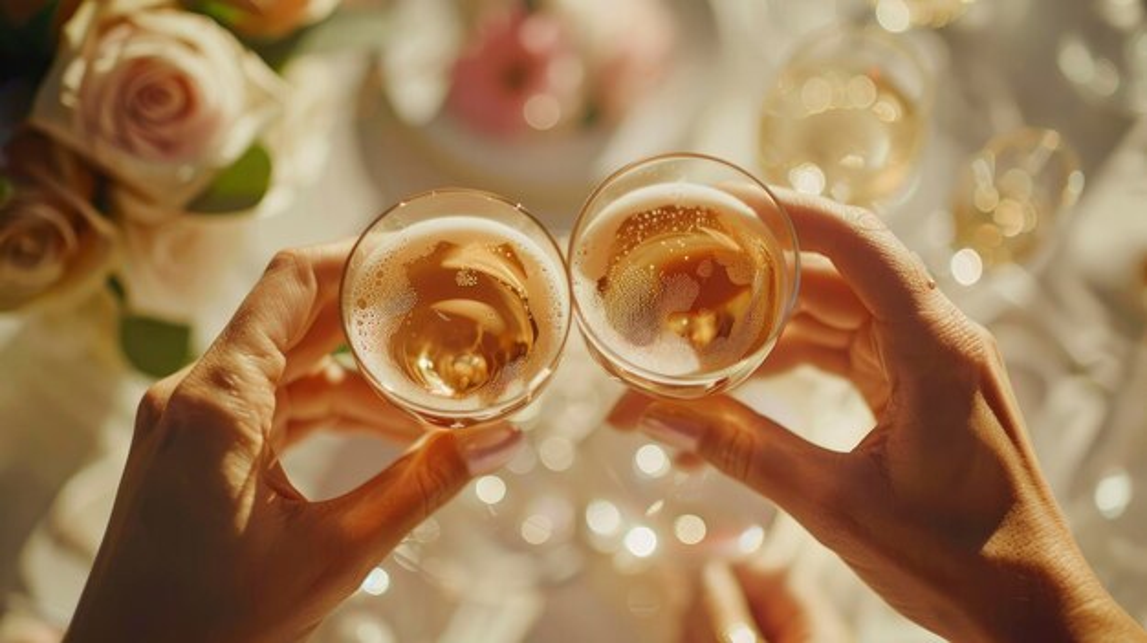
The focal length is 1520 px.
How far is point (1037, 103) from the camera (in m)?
0.554
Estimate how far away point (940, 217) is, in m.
0.546
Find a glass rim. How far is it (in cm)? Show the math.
Position in the image: (484, 411)
Opposite edges: (442, 187), (471, 424)
Apparent size = √((471 - 442)² + (424 - 187)²) = 239 px
Physical size ≈ 6.6 cm
Depth = focal length × physical size / apparent size = 1520 × 6.6 / 239 = 42.0 cm
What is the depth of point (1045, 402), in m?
0.530
